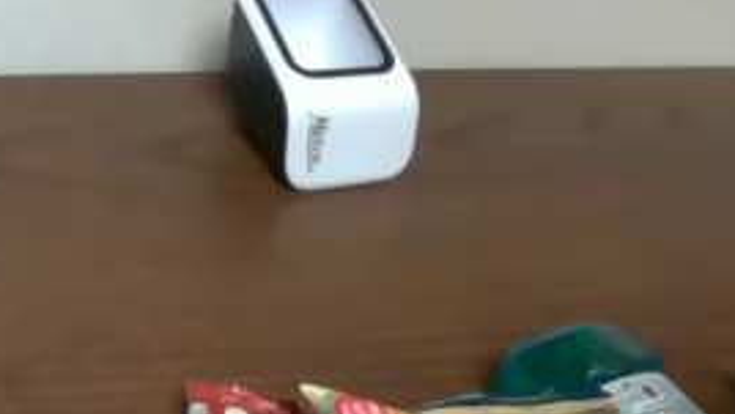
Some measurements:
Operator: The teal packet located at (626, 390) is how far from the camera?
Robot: Around 38.0 cm
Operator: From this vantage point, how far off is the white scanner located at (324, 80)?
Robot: Around 51.8 cm
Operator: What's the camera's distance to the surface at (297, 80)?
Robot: Around 51.2 cm
